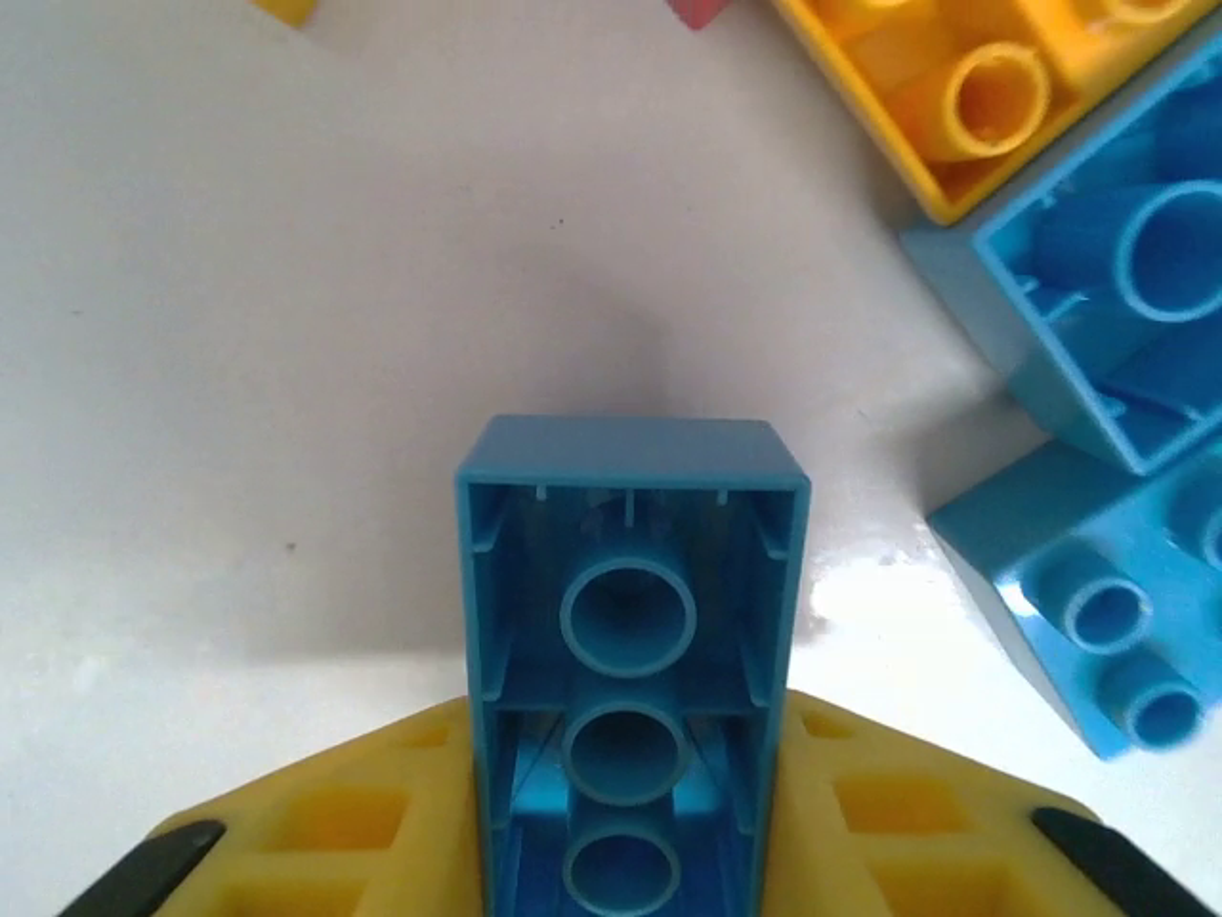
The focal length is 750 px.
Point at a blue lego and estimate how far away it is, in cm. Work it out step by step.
Location: (634, 543)
Endpoints: (468, 666), (785, 666)
Size in pixels = 785 - 468 = 317 px
True size ≈ 3.1 cm
Distance = focal length · true size / size in pixels = 750 · 3.1 / 317 = 7.3 cm
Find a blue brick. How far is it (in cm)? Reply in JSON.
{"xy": [1089, 562], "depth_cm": 8.2}
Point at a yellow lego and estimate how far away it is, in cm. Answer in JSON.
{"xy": [961, 86], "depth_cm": 7.1}
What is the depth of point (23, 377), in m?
0.10
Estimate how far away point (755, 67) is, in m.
0.09
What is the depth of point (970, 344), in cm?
9.6
